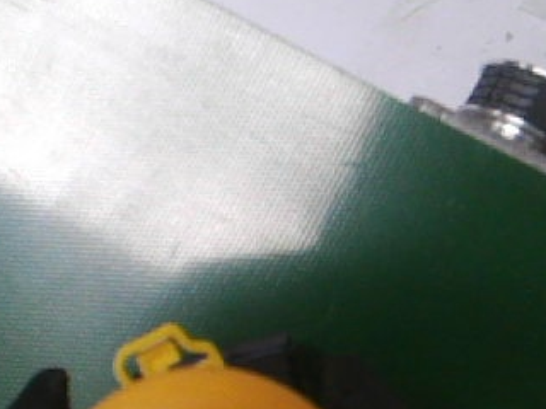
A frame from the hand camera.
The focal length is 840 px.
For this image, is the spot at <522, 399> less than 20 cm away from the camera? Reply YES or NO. YES
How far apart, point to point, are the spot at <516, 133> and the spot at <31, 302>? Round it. 11 cm
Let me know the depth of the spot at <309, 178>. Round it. 16 cm
